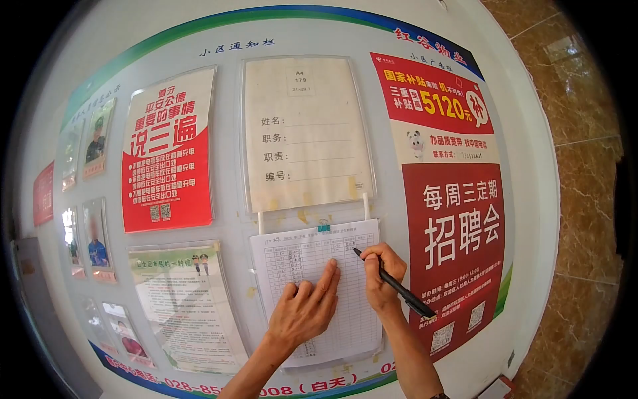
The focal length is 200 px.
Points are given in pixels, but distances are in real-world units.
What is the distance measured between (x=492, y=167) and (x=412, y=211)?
341 mm

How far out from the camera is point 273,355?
253 millimetres

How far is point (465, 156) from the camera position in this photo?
1.274ft

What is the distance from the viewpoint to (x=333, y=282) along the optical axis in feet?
1.013

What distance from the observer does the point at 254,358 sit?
0.248 meters

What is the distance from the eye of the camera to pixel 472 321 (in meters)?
0.396

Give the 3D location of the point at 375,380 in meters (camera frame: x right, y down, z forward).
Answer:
(0.140, 0.419, 0.344)

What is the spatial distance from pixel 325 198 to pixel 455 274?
35.8 cm

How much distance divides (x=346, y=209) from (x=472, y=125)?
0.437 m

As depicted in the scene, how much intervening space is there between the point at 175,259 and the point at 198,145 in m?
0.198

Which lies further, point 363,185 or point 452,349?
point 452,349

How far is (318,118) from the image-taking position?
12.72 inches

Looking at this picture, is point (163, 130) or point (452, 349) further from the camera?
point (452, 349)

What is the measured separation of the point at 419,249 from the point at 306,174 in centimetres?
25.9

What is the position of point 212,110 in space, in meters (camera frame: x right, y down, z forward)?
(-0.186, -0.170, 0.294)

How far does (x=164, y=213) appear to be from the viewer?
274 mm

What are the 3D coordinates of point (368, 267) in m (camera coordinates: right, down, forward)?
(0.073, 0.086, 0.279)

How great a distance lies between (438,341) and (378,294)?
326 mm

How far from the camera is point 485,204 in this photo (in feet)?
1.311

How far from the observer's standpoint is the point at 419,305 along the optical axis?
0.736 ft

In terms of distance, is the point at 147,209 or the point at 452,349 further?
the point at 452,349
